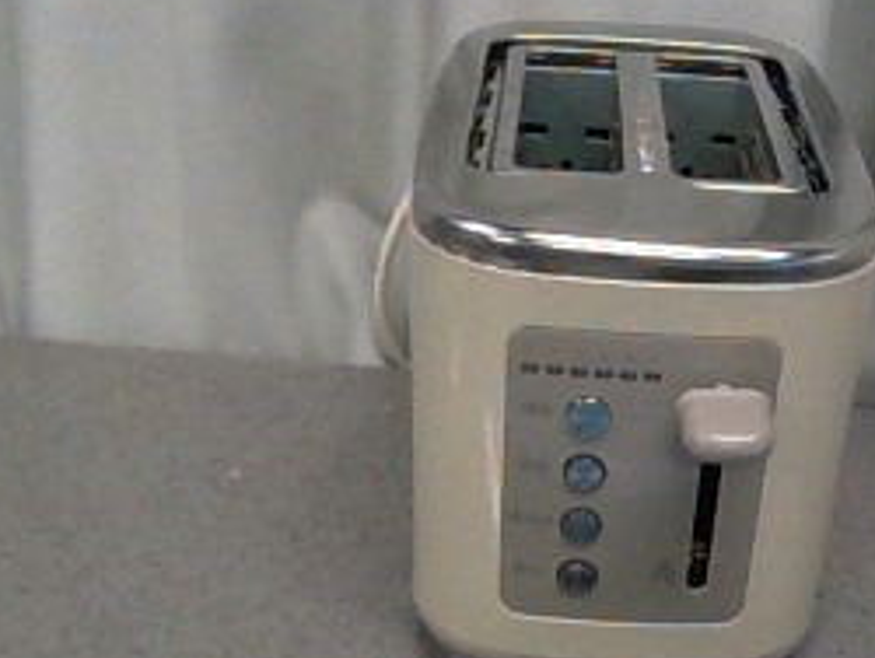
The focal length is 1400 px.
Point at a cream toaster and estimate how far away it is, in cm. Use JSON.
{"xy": [645, 446], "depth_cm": 44.8}
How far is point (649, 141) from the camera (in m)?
0.482
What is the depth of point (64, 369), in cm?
72.4
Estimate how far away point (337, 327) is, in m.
0.731
